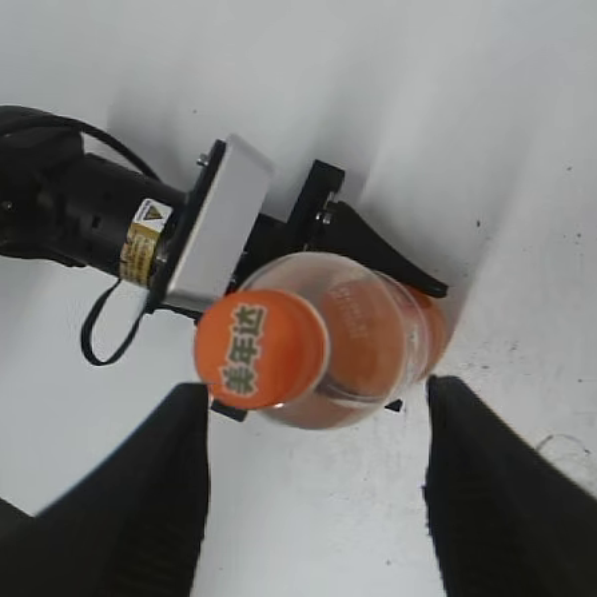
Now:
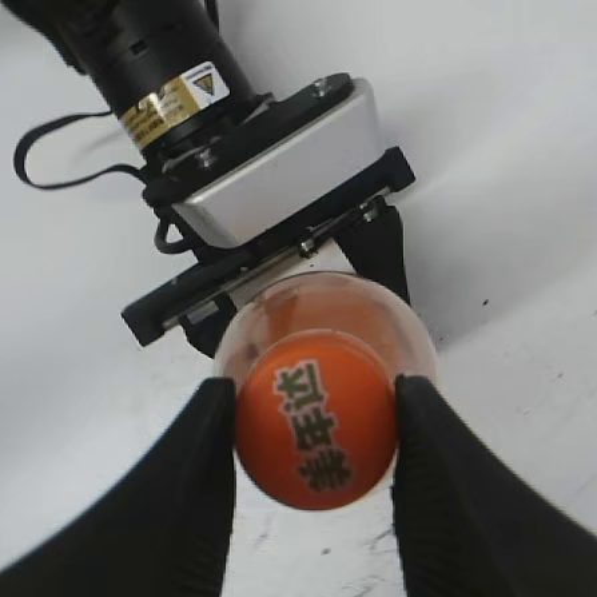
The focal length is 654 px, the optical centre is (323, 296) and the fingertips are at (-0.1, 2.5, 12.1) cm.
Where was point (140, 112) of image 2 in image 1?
[127, 263]
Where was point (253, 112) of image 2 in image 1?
[183, 209]
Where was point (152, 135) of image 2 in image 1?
[144, 272]
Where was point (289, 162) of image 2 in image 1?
[212, 221]
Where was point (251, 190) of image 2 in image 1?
[201, 255]
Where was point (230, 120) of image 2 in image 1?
[174, 225]
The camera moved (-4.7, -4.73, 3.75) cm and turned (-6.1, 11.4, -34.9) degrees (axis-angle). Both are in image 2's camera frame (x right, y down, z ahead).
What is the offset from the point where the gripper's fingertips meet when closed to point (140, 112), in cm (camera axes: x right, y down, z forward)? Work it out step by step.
In image 1: (127, 263)
Lens distortion: small
With the camera's turn undone = (127, 263) rotated by (6.1, -11.4, 34.9) degrees = (60, 33)
Disparity in x = 60 - 140 = -80 px
Pixels from centre = 60 - 323 = -263 px
Depth = (focal length * move right - pixels from centre * move ahead) / disparity = (654 * (-4.7) - (-263) * 3.75) / (-80) = (-3073.8 - (-986.25)) / (-80) = -2087.55 / (-80) = 26.1 cm
Right of the camera = (x - centre x) * depth / focal length = (140 - 323) * 26.1 / 654 = -7.3 cm
Down from the camera = (y - centre y) * depth / focal length = (112 - 296) * 26.1 / 654 = -7.3 cm
From the fingertips = (right, down, depth) - fingertips = (-7.3, -7.3, 26.1) - (-0.1, 2.5, 12.1) = (-7.2, -9.8, 14.0) cm
Is that point where the fingertips would close? no
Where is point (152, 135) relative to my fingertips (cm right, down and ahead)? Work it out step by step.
In image 1: (144, 272)
Lens distortion: small
With the camera's turn undone = (144, 272) rotated by (6.1, -11.4, 34.9) degrees = (71, 53)
Disparity in y = 53 - 135 = -82 px
Pixels from centre = 53 - 296 = -243 px
Depth = (focal length * move down - pixels from centre * move ahead) / disparity = (654 * (-4.73) - (-243) * 3.75) / (-82) = (-3093.42 - (-911.25)) / (-82) = -2182.17 / (-82) = 26.6 cm
Right of the camera = (x - centre x) * depth / focal length = (152 - 323) * 26.6 / 654 = -7.0 cm
Down from the camera = (y - centre y) * depth / focal length = (135 - 296) * 26.6 / 654 = -6.5 cm
From the fingertips = (right, down, depth) - fingertips = (-7.0, -6.5, 26.6) - (-0.1, 2.5, 12.1) = (-6.9, -9.0, 14.5) cm
Is that point where the fingertips would close? no
